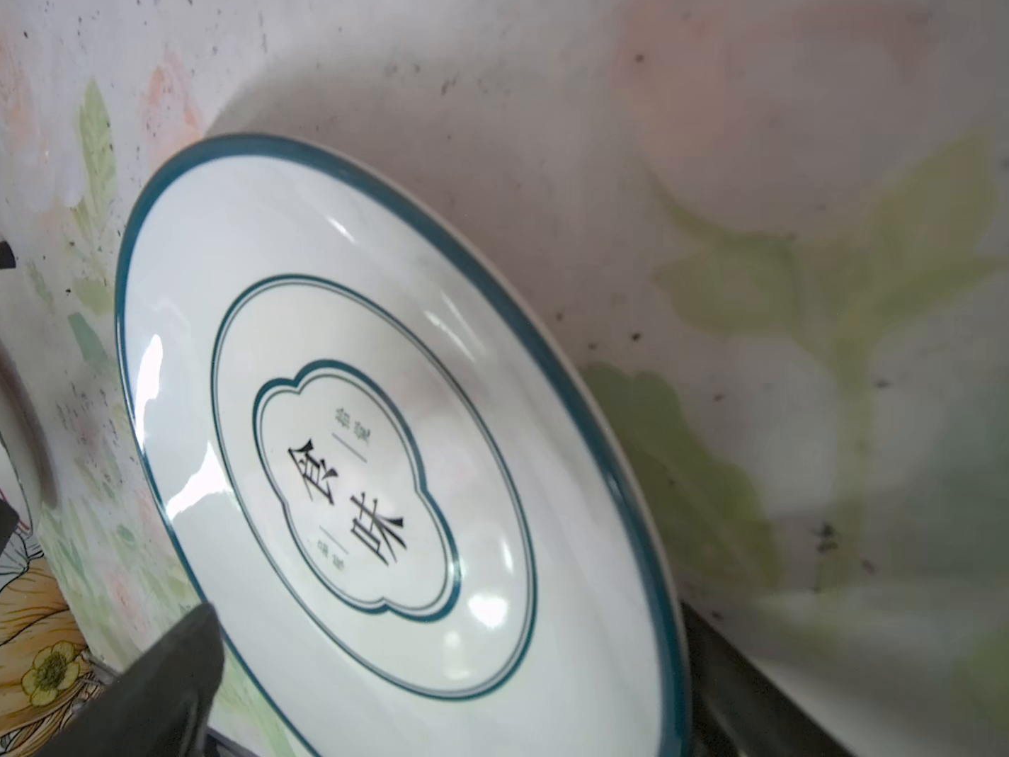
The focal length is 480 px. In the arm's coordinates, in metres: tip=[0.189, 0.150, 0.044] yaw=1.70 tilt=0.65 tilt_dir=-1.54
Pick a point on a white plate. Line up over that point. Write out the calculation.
White plate: pixel (411, 534)
Spot straight below the gripper: (491, 555)
Offset right in the picture ≈ -0.025 m
Offset up in the picture ≈ -0.009 m, ignoring height (the point only appears above the landing spot because of the viewpoint)
Picture right, in the arm's axes = (cos(yaw), sin(yaw)) = (cos(1.70), sin(1.70)) = (-0.129, 0.992)
Picture up, in the arm's axes = (-sin(yaw), cos(yaw)) = (-0.992, -0.129)
Move = offset right · picture right + offset up · picture up = -0.025 · (-0.129, 0.992) + (-0.009) · (-0.992, -0.129) = (0.012, -0.024) m
Target = tip + move = (0.189, 0.150) + (0.012, -0.024) = (0.201, 0.126) m
Length of the move = √(0.012² + (-0.024)²) = 0.027 m
Lined up before the move (within 0.02 m)? 0.027 ≥ 0.02, so no
